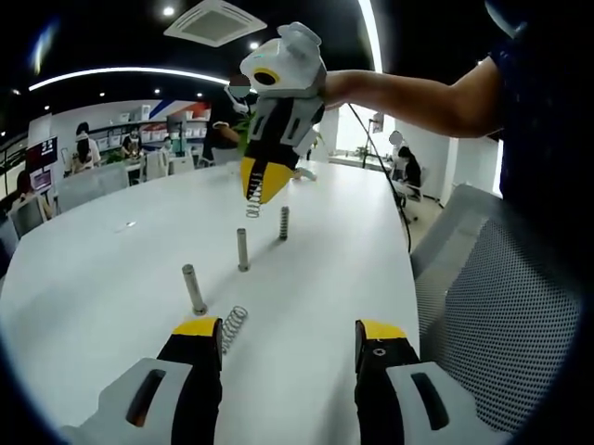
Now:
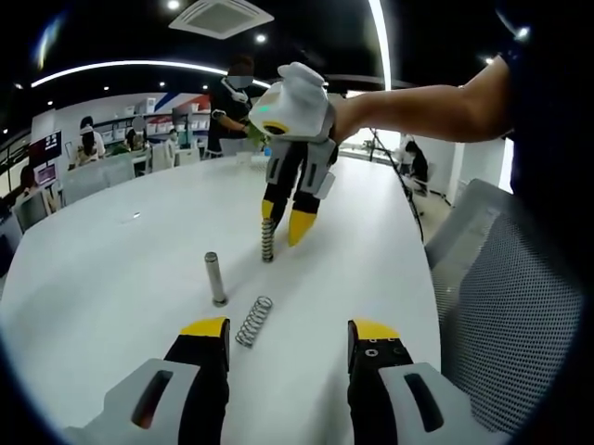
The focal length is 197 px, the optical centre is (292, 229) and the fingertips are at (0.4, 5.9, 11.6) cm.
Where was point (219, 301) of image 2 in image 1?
[199, 310]
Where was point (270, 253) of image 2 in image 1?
[247, 261]
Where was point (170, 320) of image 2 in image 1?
[156, 326]
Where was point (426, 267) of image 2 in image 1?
[410, 272]
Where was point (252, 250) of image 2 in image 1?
[231, 261]
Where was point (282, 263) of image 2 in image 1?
[260, 273]
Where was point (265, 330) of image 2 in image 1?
[240, 338]
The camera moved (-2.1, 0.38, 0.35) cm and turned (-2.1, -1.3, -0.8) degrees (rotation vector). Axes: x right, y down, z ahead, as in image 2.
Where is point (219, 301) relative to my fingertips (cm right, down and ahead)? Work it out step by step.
In image 1: (199, 310)
Lens distortion: too large to triangulate
Estimated depth ≈ 17.5 cm
Right of the camera ≈ -7.2 cm
Down from the camera ≈ 7.1 cm
Offset = (right, down, depth) - fingertips = (-7.2, 7.1, 17.5) - (0.4, 5.9, 11.6) = (-7.6, 1.2, 5.9) cm
Is that point where the fingertips would close? no
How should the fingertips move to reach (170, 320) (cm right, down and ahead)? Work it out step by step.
In image 1: (156, 326)
Lens distortion: too large to triangulate
Estimated depth ≈ 14.7 cm
Right of the camera ≈ -11.7 cm
Down from the camera ≈ 8.7 cm
Offset = (right, down, depth) - fingertips = (-11.7, 8.7, 14.7) - (0.4, 5.9, 11.6) = (-12.1, 2.8, 3.1) cm
Is that point where the fingertips would close? no
